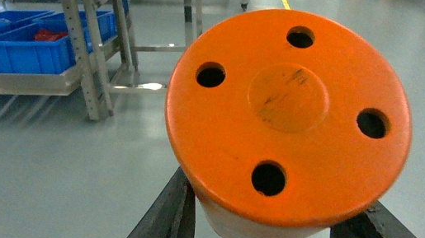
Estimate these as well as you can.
the orange cap at [291, 113] physical width	4.7 centimetres.
